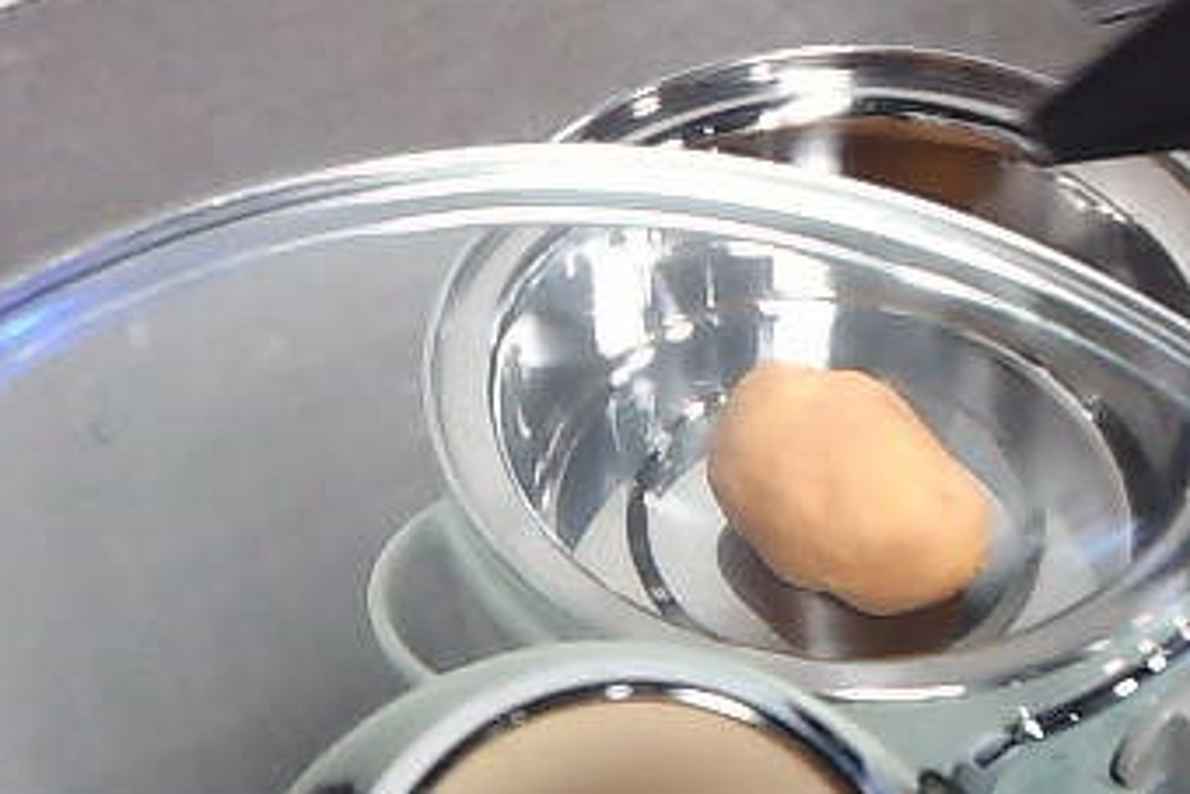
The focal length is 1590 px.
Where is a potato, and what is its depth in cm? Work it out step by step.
Position in the image: (827, 470)
Edges: (738, 384), (951, 597)
Size in pixels = √((951 − 738)² + (597 − 384)²) = 301 px
Real size ≈ 9.0 cm
Distance = focal length × real size ÷ size in pixels = 1590 × 9.0 ÷ 301 = 47.5 cm
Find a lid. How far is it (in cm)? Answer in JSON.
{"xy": [12, 631], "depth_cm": 57.3}
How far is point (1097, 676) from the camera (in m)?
0.392
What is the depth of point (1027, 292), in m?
0.180
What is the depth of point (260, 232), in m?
0.174
